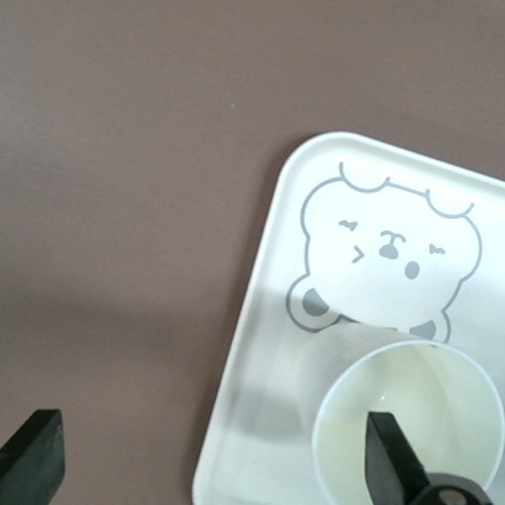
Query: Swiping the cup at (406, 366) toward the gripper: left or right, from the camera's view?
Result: left
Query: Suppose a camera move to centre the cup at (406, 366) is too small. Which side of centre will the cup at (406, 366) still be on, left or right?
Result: right
